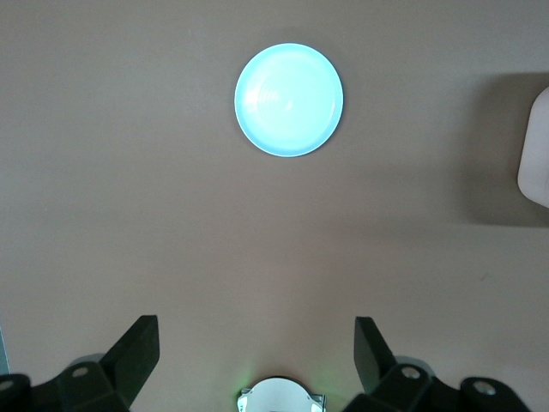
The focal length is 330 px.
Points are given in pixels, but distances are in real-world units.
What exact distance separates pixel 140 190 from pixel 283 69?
0.35 meters

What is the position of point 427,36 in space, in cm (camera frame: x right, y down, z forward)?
(24.5, -28.2, 53.6)

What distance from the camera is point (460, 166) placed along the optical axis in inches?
22.89

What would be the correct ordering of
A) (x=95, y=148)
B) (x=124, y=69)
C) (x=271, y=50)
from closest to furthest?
1. (x=271, y=50)
2. (x=124, y=69)
3. (x=95, y=148)

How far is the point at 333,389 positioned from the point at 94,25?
33.66 inches

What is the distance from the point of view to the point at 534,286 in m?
0.62

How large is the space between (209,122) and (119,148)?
7.27 inches

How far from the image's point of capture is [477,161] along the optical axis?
576 millimetres

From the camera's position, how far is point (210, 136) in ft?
2.00

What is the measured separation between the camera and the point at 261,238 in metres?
0.65

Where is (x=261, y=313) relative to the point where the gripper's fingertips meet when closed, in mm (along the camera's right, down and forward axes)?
(-23, 154, 527)

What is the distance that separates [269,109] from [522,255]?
1.755ft

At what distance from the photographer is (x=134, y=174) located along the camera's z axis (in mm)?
642

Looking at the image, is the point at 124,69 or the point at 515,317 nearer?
the point at 124,69

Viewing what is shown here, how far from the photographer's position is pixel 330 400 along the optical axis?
2.395 ft

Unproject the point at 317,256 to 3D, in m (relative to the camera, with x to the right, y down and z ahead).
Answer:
(0.079, 0.090, 0.648)

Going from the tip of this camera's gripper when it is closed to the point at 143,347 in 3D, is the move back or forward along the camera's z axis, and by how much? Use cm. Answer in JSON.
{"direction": "back", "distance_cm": 3.0}

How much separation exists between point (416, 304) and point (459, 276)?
0.10 metres

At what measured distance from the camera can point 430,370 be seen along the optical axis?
68.8 centimetres

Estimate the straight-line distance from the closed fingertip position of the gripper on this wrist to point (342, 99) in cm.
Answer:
48.2

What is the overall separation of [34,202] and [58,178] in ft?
0.26

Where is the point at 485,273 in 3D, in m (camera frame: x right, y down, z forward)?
(0.394, 0.121, 0.625)

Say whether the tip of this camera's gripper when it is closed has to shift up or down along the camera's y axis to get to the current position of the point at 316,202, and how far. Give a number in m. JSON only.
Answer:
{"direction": "up", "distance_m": 0.075}

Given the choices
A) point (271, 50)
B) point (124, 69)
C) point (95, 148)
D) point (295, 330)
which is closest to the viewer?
point (271, 50)

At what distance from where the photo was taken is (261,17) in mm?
552

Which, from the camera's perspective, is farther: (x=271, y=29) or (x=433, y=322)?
(x=433, y=322)

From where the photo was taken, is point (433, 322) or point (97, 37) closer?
point (97, 37)
